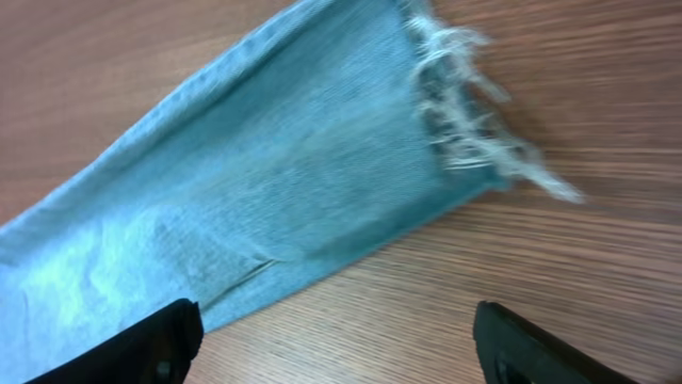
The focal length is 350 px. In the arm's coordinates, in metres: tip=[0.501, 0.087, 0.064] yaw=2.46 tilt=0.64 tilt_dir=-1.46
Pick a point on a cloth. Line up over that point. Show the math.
Cloth: pixel (275, 172)
Where the gripper would land: (412, 268)
Gap right in the image ≈ -0.077 m
Gap up in the image ≈ 0.046 m
Image right, in the arm's axes = (cos(yaw), sin(yaw)) = (cos(2.46), sin(2.46)) = (-0.777, 0.630)
Image up, in the arm's axes = (-sin(yaw), cos(yaw)) = (-0.630, -0.777)
Move = gap right × image right + gap up × image up = -0.077 × (-0.777, 0.630) + 0.046 × (-0.630, -0.777) = (0.031, -0.084) m
Target = tip + move = (0.501, 0.087) + (0.031, -0.084) = (0.532, 0.003) m
Length of the move = √(0.031² + (-0.084)²) = 0.090 m
Lined up before the move (within 0.02 m)? 0.090 ≥ 0.02, so no
